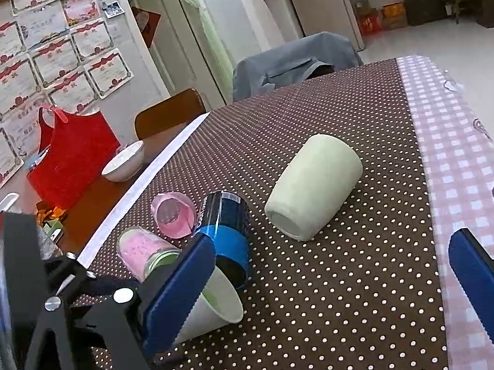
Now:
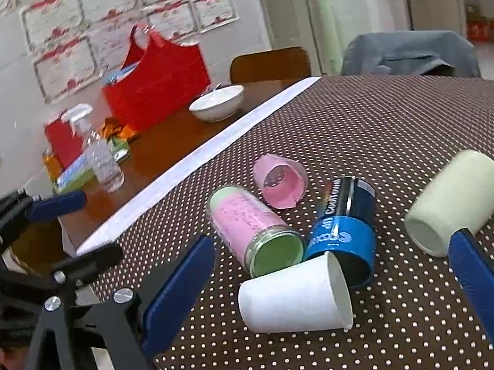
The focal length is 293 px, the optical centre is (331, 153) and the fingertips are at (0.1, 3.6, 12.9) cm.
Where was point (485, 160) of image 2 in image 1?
[333, 140]
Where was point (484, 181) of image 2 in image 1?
[332, 159]
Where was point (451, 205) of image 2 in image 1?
[302, 189]
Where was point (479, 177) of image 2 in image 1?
[327, 157]
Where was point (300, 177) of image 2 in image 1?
[188, 205]
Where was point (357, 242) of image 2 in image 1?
[223, 245]
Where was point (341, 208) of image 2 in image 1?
[210, 219]
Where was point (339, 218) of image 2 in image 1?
[206, 229]
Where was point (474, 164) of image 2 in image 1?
[321, 147]
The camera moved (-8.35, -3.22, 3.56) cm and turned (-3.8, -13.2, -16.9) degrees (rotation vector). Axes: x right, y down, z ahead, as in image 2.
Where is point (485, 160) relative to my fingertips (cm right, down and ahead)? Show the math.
Same point in image 1: (333, 140)
Lens distortion: too large to triangulate
Depth: about 26.8 cm
Right of the camera: about 15.7 cm
Down from the camera: about 0.7 cm
Offset = (right, down, depth) - fingertips = (15.7, 0.7, 26.8) - (0.1, 3.6, 12.9) = (15.6, -2.9, 13.9) cm
Is that point where the fingertips would close? no
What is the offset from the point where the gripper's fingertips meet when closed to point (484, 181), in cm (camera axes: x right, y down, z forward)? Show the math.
Same point in image 1: (332, 159)
Lens distortion: too large to triangulate
Depth: about 25.6 cm
Right of the camera: about 14.9 cm
Down from the camera: about 2.7 cm
Offset = (right, down, depth) - fingertips = (14.9, 2.7, 25.6) - (0.1, 3.6, 12.9) = (14.8, -0.9, 12.7) cm
Is that point where the fingertips would close? no
